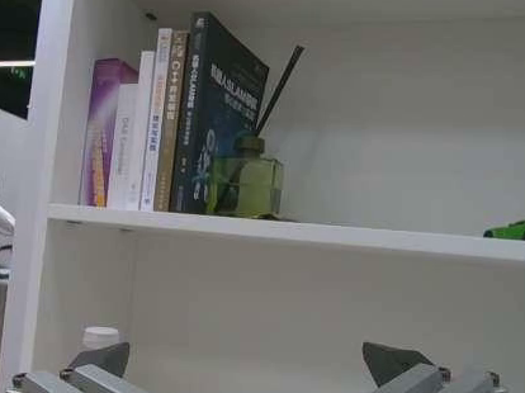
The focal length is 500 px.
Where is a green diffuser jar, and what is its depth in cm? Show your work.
Pixel: (249, 179)
Edges: (210, 173), (282, 179)
Apparent size = √((282 - 210)² + (179 - 173)²) = 72 px
Real size ≈ 9.6 cm
Distance = focal length × real size / apparent size = 500 × 9.6 / 72 = 66.7 cm
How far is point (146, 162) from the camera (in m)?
0.63
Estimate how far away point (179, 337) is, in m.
0.80
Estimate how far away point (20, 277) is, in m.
0.89
